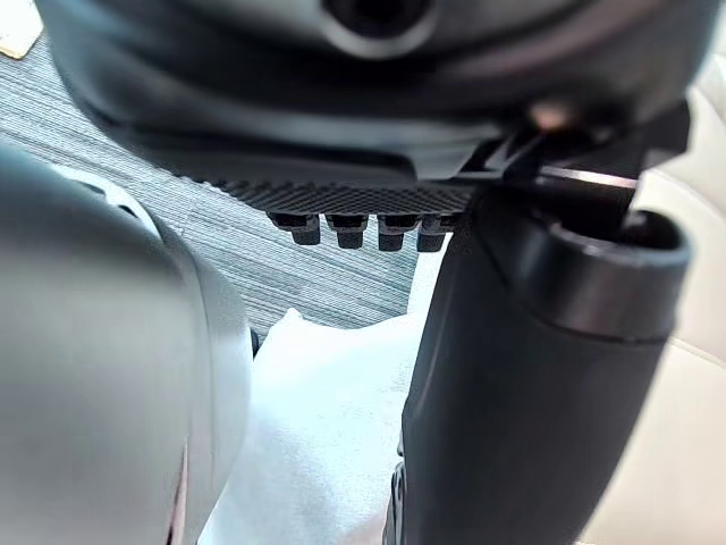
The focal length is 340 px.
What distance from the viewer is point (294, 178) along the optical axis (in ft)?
0.202

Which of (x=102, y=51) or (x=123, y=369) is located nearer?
(x=102, y=51)

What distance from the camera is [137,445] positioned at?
0.296 ft

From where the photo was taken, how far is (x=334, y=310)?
0.642 meters

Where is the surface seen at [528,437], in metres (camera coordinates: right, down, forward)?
(0.025, 0.024, 0.055)

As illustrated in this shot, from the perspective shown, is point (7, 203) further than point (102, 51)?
Yes

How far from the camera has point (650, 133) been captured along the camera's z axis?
1.91 inches

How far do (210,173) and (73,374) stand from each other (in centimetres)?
5.6

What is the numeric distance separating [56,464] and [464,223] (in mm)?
97

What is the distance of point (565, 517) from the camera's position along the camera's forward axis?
60 millimetres

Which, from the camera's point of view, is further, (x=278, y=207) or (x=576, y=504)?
(x=278, y=207)

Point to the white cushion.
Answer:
(330, 421)

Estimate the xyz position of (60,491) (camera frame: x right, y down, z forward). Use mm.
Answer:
(-67, 43, 70)

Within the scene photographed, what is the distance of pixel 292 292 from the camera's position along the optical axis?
61.8 cm

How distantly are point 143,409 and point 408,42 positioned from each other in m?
0.104

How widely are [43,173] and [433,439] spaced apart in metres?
0.107

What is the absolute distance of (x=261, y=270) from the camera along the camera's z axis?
1.992ft

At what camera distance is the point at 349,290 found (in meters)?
0.664
